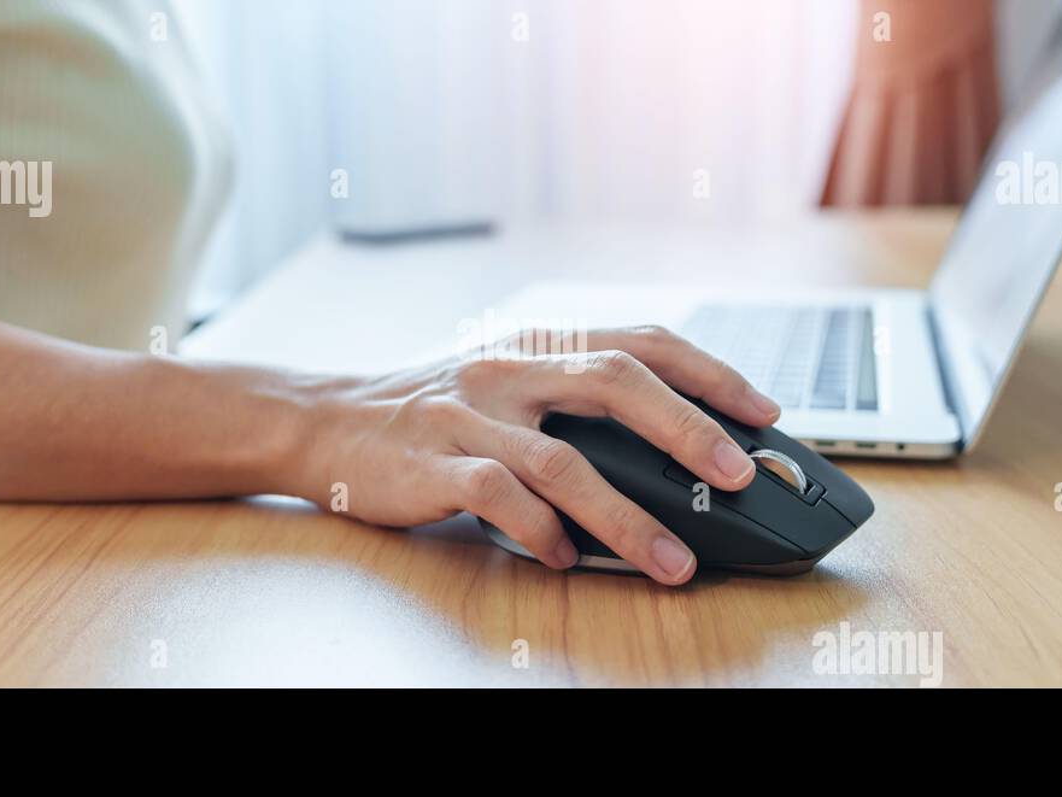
What distance is the black wireless mouse at (725, 516) from the camera at?
585 mm.
Using depth, how far is the black wireless mouse at (725, 516) from the spot at pixel (41, 153)?
357 mm.
Along the viewing direction, how far away is the spot at pixel (62, 255)?
830 mm.
Is the spot at pixel (94, 121) more than 2000 mm from where the picture was taken? (yes/no)
No.
Tell me the distance from the viewpoint to the spot at pixel (41, 153).
795 mm.
Could you estimate how far the spot at pixel (16, 126) is from the camera?
785 mm.
